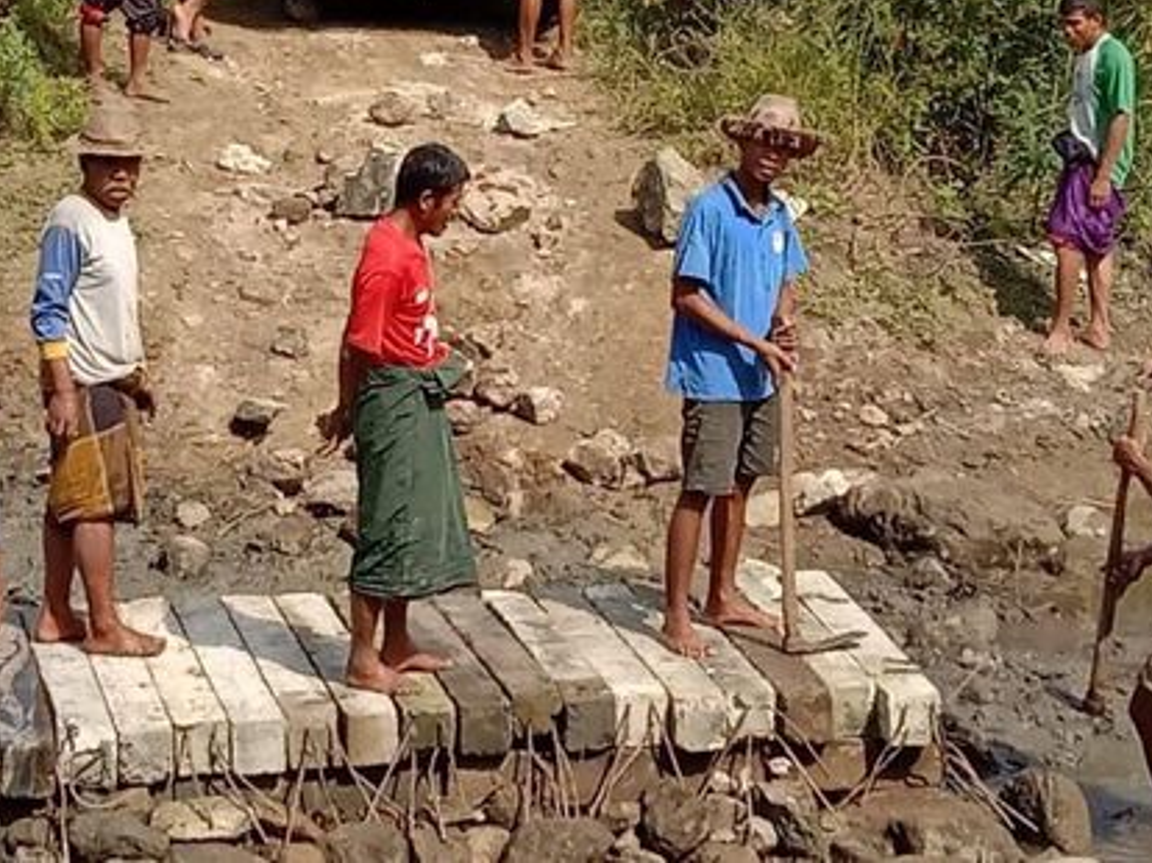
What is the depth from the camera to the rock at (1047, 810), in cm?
730.5
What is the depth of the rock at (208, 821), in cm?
698.8
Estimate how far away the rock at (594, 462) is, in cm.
987.5
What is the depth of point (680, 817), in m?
7.023
